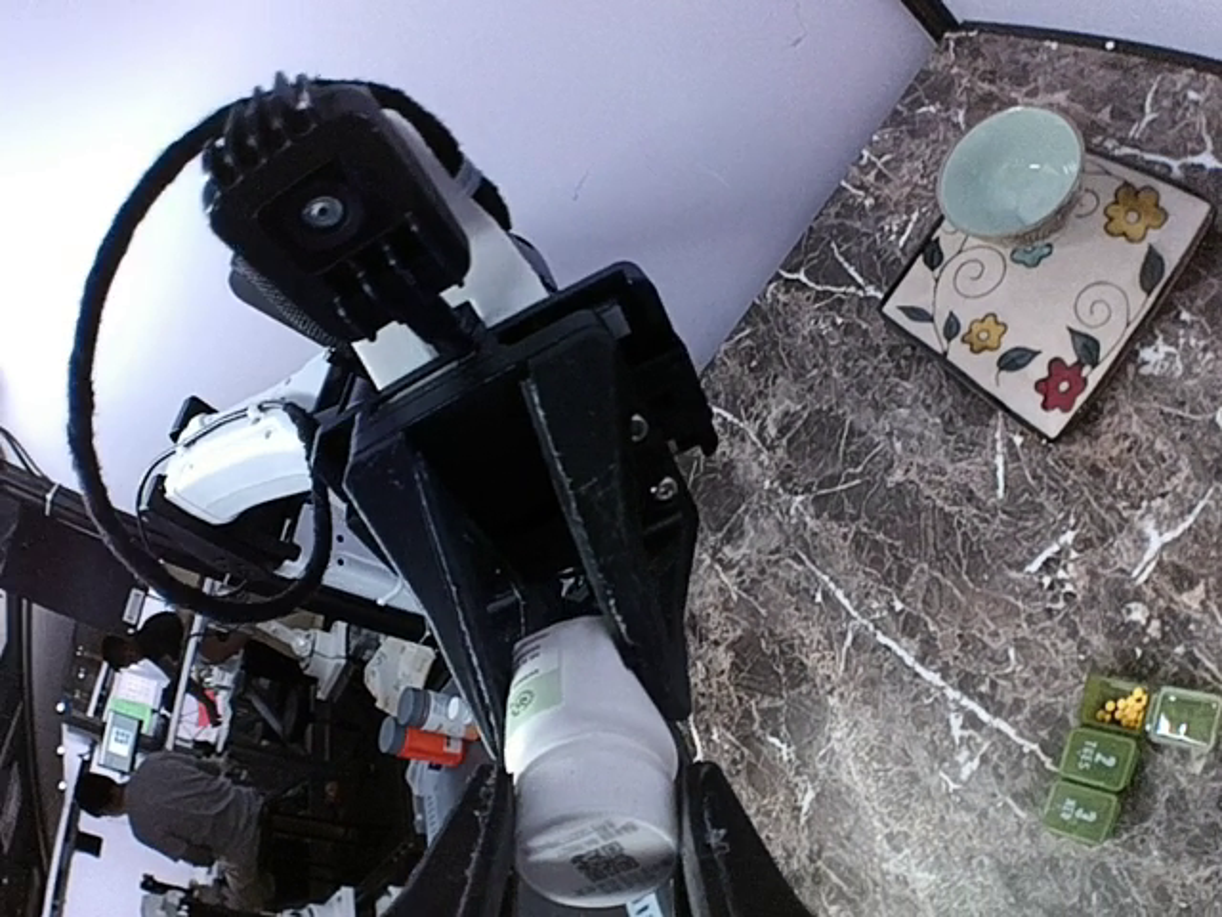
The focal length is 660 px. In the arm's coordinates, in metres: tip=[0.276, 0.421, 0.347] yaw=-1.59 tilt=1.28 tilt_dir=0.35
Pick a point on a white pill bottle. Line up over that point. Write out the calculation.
White pill bottle: pixel (592, 755)
Spot straight below the gripper: (595, 792)
Gap right in the image ≈ 0.007 m
Gap up in the image ≈ 0.004 m
Image right, in the arm's axes = (cos(yaw), sin(yaw)) = (cos(-1.59), sin(-1.59)) = (-0.019, -1.000)
Image up, in the arm's axes = (-sin(yaw), cos(yaw)) = (1.000, -0.019)
Move = gap right × image right + gap up × image up = 0.007 × (-0.019, -1.000) + 0.004 × (1.000, -0.019) = (0.004, -0.007) m
New position = tip + move = (0.276, 0.421) + (0.004, -0.007) = (0.280, 0.414) m
Distance to move = √(0.004² + (-0.007)²) = 0.008 m
Lined up already (within 0.02 m)? 0.008 < 0.02, so yes
